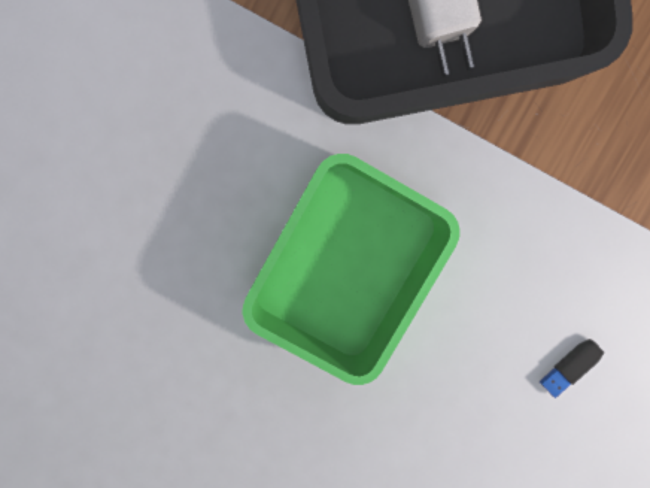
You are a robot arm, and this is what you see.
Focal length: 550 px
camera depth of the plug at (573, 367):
12.0 inches.
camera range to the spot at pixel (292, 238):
11.7 inches.
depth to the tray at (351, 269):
11.8 inches.
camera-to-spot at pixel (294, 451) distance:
12.3 inches.
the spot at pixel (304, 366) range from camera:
12.2 inches.
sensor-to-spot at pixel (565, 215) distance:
12.0 inches.
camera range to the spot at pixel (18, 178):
11.5 inches.
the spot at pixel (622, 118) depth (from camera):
11.8 inches.
